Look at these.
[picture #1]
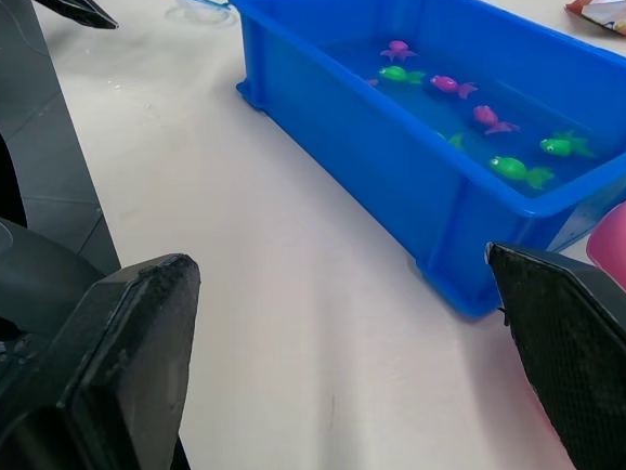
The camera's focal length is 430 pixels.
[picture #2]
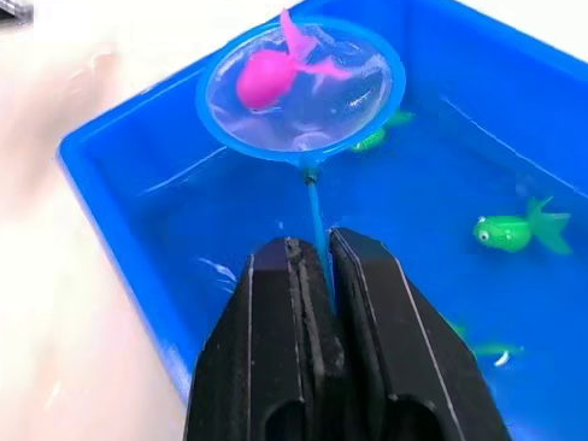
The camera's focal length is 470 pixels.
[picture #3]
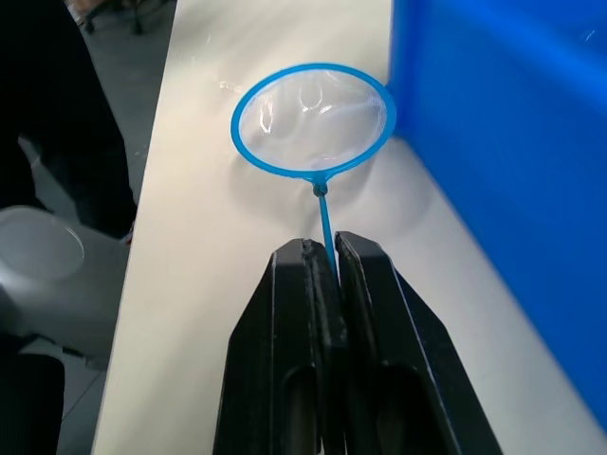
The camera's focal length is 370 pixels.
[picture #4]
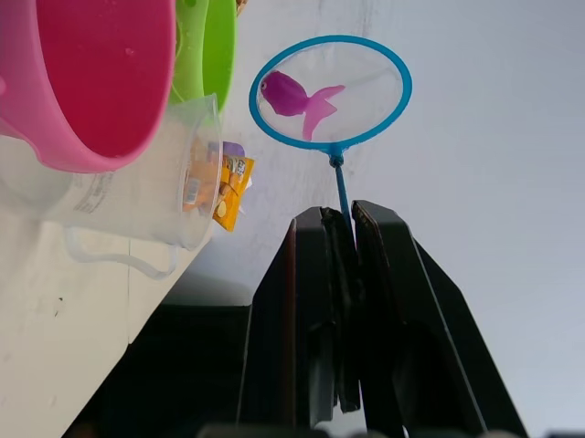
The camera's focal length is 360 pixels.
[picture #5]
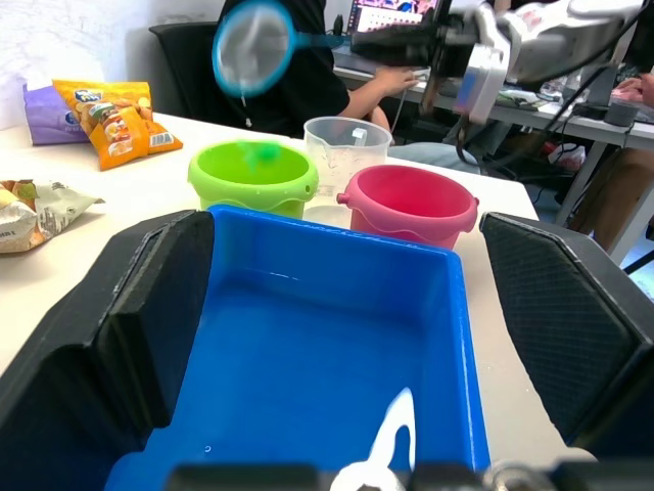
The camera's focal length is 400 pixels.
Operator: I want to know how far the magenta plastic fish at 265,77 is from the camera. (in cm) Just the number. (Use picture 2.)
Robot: 17.1
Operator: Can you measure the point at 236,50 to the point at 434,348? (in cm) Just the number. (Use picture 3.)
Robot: 33.0
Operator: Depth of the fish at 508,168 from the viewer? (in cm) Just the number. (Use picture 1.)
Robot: 29.2
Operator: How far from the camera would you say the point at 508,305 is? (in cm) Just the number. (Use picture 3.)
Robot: 14.4
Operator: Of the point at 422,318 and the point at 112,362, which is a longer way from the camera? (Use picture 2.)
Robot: point at 112,362
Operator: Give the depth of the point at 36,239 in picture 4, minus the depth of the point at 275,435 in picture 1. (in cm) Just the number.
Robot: 6.4
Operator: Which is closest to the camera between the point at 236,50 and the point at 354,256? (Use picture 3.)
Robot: point at 354,256
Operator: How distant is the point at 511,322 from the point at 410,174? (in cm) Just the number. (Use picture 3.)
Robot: 8.6
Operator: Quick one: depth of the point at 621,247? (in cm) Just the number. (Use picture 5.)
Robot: 119.4
